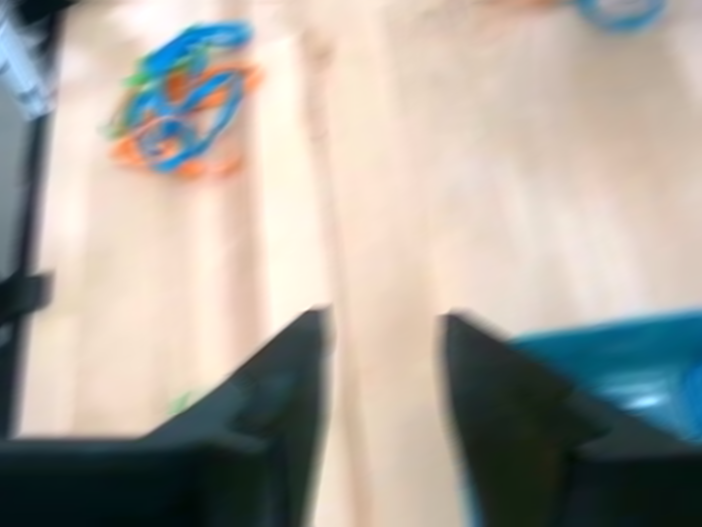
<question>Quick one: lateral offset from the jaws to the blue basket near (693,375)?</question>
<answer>right: 131 mm</answer>
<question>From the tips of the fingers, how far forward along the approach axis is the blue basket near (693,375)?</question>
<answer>78 mm</answer>
